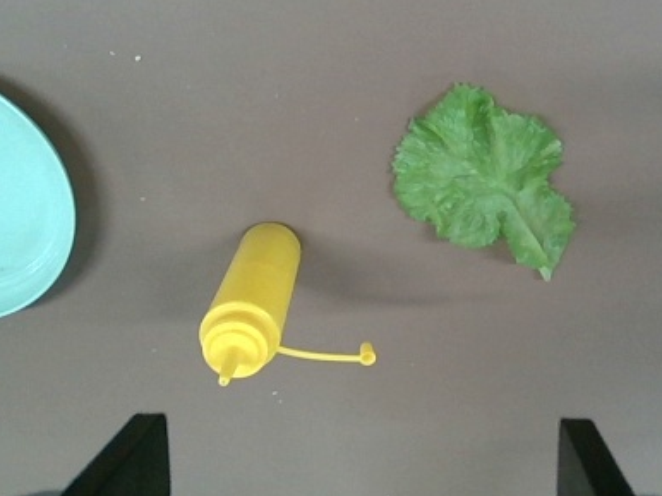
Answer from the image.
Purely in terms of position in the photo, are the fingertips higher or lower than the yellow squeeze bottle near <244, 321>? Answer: In the photo, the fingertips appear lower than the yellow squeeze bottle near <244, 321>.
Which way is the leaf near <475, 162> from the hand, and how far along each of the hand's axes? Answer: 6.0 centimetres to the right, 4.3 centimetres up and 33.7 centimetres forward to reach the leaf near <475, 162>.
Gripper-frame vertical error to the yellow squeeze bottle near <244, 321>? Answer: For the arm to point straight at the yellow squeeze bottle near <244, 321>, its up/down shift in the gripper's frame is 4.0 centimetres down.
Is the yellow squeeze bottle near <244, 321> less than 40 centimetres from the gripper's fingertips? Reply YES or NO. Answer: YES.
